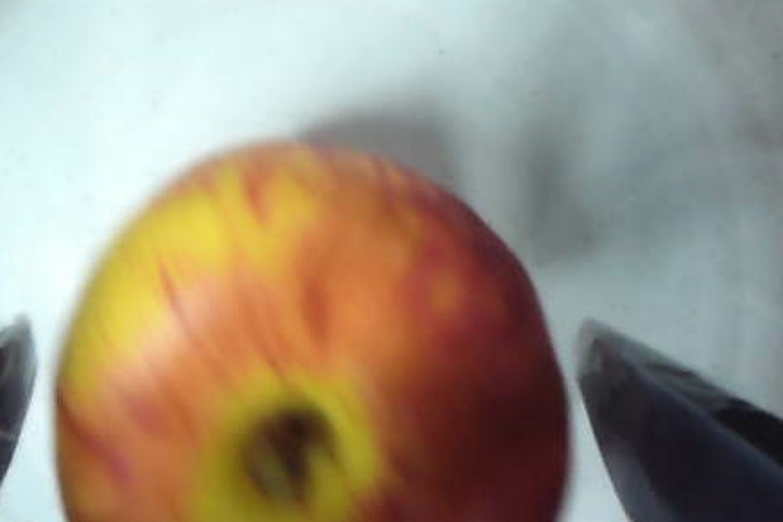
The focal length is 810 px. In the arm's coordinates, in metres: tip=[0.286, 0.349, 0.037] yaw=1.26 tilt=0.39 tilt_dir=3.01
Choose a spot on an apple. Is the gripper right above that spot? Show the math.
Apple: at (309, 365)
Where the gripper would land: (309, 344)
Gap right in the image ≈ 0.002 m
Gap up in the image ≈ 0.006 m, after correcting for the viewing angle (in raw pixels, the point is below the landing spot)
Image right, in the arm's axes = (cos(yaw), sin(yaw)) = (cos(1.26), sin(1.26)) = (0.306, 0.952)
Image up, in the arm's axes = (-sin(yaw), cos(yaw)) = (-0.952, 0.306)
Move = gap right * image right + gap up * image up = 0.002 * (0.306, 0.952) + 0.006 * (-0.952, 0.306) = (-0.005, 0.004) m
Target = tip + move = (0.286, 0.349) + (-0.005, 0.004) = (0.281, 0.353) m
Distance to move = sqrt((-0.005)^2 + 0.004^2) = 0.006 m
Lined up (within 0.02 m)? 0.006 < 0.02, so yes
